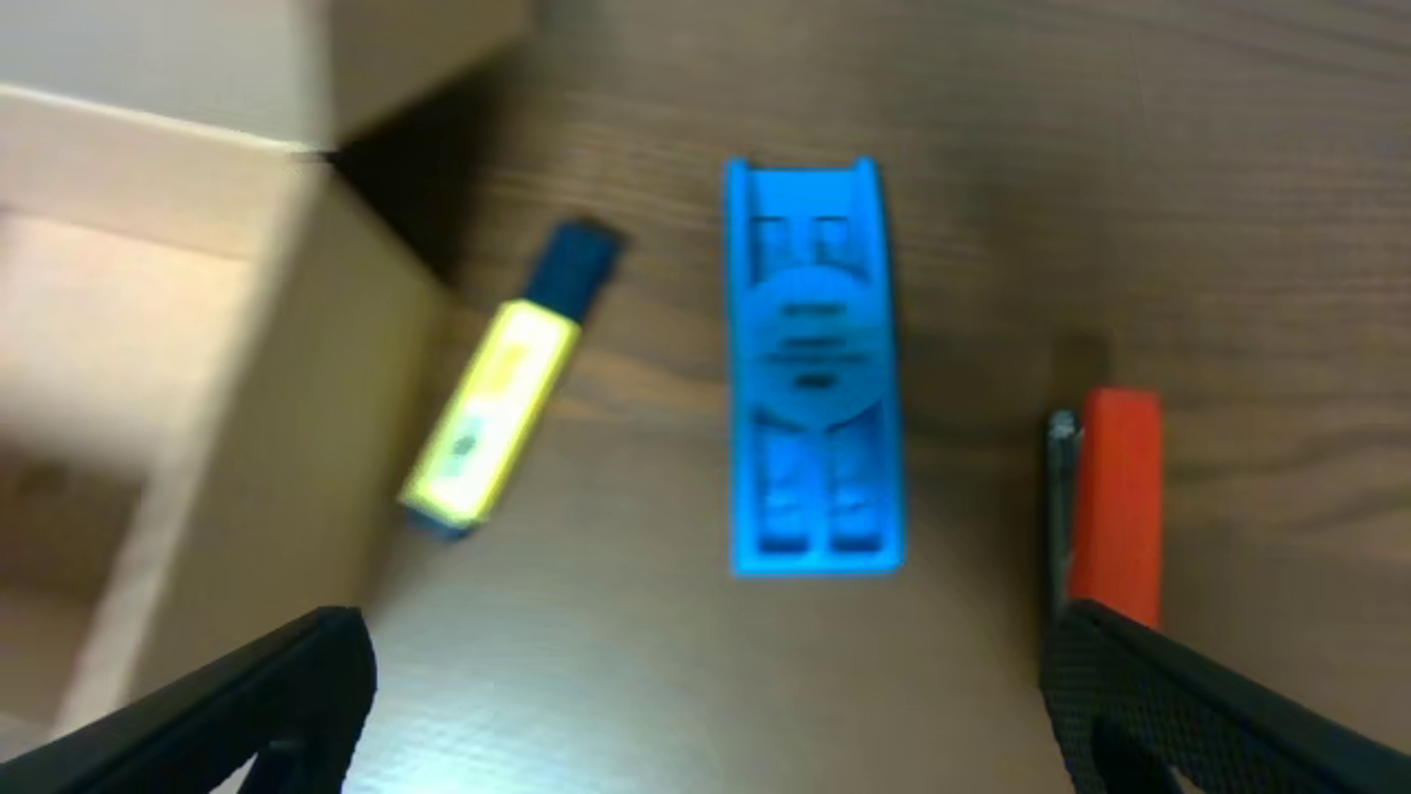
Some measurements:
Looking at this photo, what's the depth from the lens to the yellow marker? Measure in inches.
approx. 9.4 inches
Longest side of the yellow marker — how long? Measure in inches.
approx. 4.6 inches
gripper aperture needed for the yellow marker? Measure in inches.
approx. 1.1 inches
